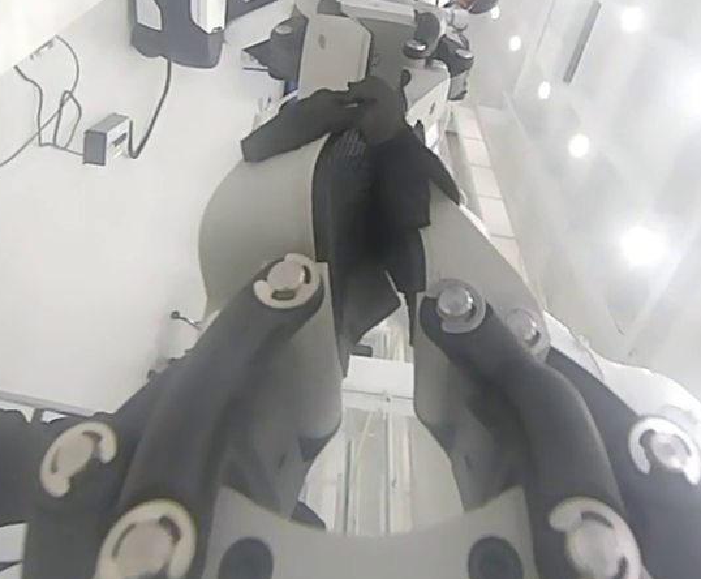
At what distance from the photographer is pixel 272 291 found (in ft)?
0.311

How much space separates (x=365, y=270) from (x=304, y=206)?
0.020 metres

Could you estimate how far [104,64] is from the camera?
2.040 metres

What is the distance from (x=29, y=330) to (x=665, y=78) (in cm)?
498.9

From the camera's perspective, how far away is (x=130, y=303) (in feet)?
9.752

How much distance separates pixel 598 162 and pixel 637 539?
19.407ft

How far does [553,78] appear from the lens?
19.205 feet

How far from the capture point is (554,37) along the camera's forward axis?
577.5 centimetres

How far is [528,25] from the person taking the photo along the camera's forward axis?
6.021 m

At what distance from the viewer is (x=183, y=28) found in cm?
216.6

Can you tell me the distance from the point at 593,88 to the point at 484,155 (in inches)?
58.51

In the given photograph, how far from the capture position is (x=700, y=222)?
14.792ft

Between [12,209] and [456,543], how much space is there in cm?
194.7

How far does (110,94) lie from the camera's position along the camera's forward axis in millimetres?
2165

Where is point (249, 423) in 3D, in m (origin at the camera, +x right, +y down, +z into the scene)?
(-0.013, 0.016, 0.086)

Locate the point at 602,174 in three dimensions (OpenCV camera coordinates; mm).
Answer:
(2427, -1136, 5289)

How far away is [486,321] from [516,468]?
22mm

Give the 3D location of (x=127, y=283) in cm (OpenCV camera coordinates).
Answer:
(-102.2, -7.6, 283.6)
